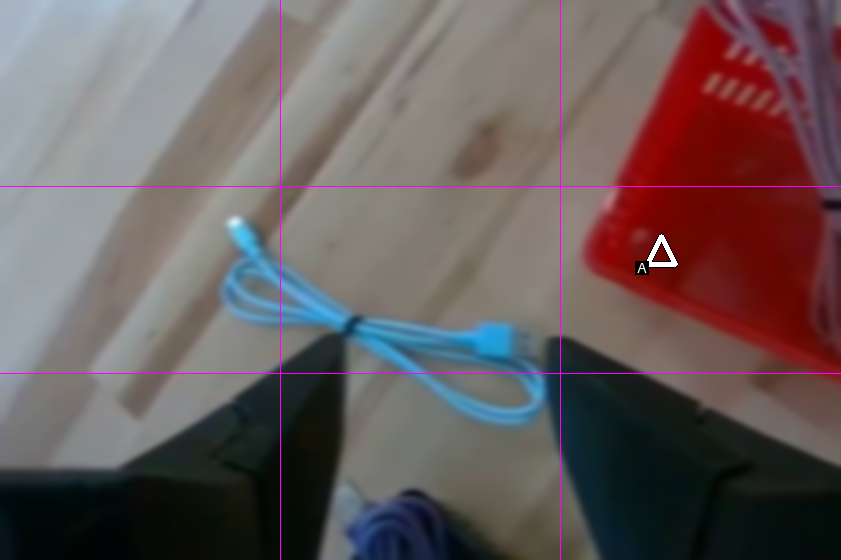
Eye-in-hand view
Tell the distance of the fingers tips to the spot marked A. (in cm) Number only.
18
